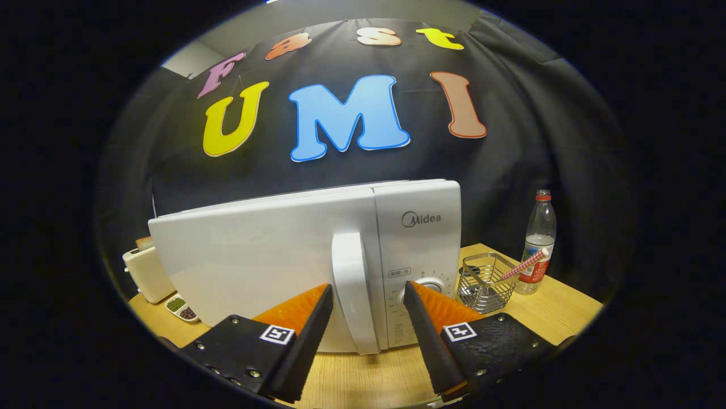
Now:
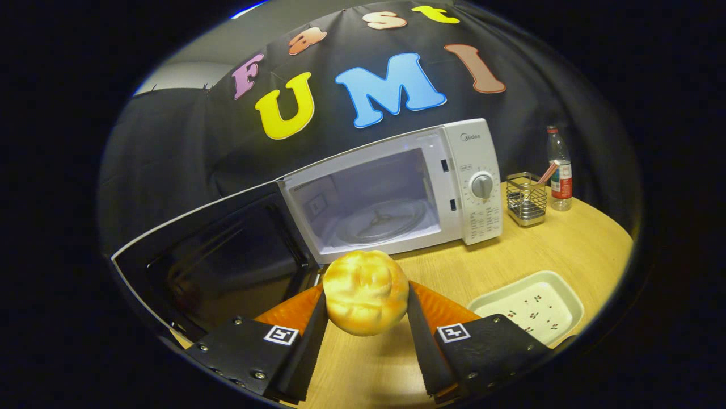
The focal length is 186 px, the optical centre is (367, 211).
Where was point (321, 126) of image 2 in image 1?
[257, 151]
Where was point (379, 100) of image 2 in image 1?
[328, 129]
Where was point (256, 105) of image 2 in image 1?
[207, 110]
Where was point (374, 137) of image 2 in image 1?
[309, 177]
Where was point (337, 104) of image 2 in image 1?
[281, 127]
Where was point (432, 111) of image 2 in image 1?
[388, 153]
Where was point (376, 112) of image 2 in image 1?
[320, 144]
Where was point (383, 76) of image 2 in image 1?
[343, 100]
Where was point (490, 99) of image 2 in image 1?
[464, 146]
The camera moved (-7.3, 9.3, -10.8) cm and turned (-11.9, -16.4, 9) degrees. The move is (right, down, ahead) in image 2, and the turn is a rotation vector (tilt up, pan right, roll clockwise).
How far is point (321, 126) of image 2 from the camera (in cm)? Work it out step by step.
In image 1: (257, 151)
Lens distortion: too large to triangulate
Estimated depth ≈ 60.3 cm
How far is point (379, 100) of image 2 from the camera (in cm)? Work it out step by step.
In image 1: (328, 129)
Lens distortion: too large to triangulate
Estimated depth ≈ 52.7 cm
